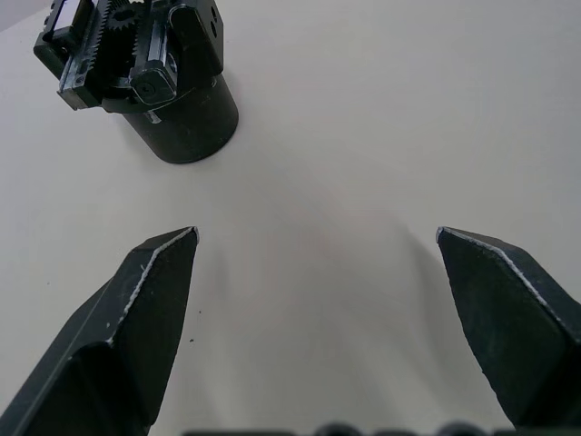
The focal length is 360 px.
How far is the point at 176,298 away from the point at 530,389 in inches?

about 2.9 in

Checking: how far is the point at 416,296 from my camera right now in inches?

about 4.3 in

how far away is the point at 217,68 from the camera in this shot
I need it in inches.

about 5.2 in

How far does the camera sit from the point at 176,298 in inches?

about 3.3 in

